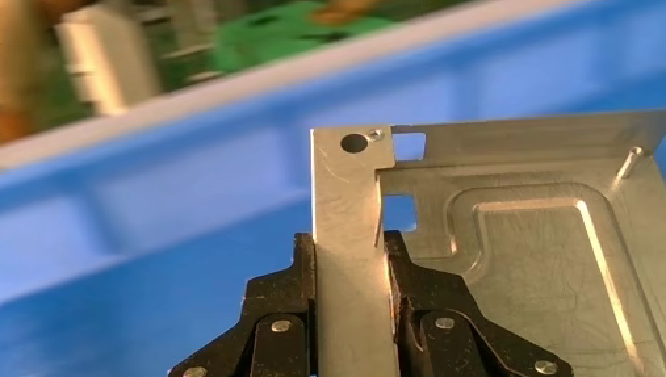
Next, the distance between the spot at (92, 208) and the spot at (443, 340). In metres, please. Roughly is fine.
approx. 0.25 metres
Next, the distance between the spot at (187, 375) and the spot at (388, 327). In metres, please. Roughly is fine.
approx. 0.06 metres
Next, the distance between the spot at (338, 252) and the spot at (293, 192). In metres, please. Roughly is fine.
approx. 0.21 metres
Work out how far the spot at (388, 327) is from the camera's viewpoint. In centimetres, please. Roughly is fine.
approx. 14 centimetres
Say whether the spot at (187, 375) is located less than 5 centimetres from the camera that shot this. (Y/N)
N
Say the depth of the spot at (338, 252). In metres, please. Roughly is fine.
approx. 0.16 metres
